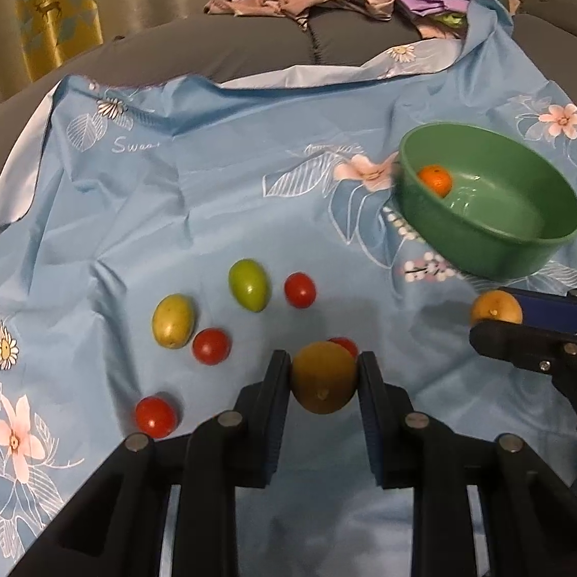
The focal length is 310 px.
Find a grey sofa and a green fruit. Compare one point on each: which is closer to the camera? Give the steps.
Grey sofa: pixel (250, 52), depth ≈ 44.7 cm
Green fruit: pixel (249, 285), depth ≈ 24.1 cm
Compare the depths: 24.1 < 44.7
Closer to the camera: green fruit
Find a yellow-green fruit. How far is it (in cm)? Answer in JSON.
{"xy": [173, 319], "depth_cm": 21.9}
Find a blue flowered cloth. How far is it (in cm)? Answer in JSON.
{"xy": [224, 194], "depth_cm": 30.1}
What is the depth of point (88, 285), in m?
0.226
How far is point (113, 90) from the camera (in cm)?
32.3
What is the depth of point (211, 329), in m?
0.224
